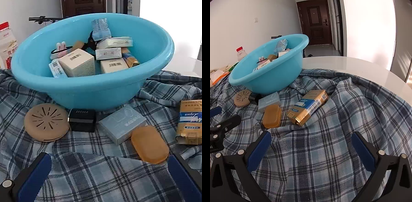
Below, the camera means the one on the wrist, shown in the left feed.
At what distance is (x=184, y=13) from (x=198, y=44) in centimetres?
43.1

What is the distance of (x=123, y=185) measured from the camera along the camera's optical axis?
14.9cm

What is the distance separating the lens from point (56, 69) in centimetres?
26.0

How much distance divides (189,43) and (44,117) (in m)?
1.718

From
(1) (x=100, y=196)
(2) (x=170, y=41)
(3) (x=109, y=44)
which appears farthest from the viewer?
(3) (x=109, y=44)

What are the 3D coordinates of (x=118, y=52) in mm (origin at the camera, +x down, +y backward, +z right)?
(-102, -283, 35)

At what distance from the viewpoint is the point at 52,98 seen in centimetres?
24.7

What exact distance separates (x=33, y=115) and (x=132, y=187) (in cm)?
19.0

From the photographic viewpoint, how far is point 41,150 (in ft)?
0.631

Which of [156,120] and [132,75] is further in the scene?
[156,120]

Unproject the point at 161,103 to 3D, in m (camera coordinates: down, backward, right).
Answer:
(0.004, -0.251, 0.113)

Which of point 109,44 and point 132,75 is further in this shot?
point 109,44

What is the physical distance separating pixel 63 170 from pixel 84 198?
0.049 m

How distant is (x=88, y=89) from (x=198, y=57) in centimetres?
186.9

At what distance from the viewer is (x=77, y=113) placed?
0.227 meters

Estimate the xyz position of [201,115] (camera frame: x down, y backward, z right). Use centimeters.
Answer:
(2.0, -18.2, 15.6)

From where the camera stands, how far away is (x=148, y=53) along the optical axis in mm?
272

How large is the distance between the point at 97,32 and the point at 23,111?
23.6cm

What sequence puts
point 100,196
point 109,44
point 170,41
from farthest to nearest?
point 109,44 → point 170,41 → point 100,196

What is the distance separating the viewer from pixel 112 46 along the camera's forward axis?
29.8cm

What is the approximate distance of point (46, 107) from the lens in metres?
0.232

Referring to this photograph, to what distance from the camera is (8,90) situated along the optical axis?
0.827 feet

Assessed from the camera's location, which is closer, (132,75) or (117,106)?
(132,75)
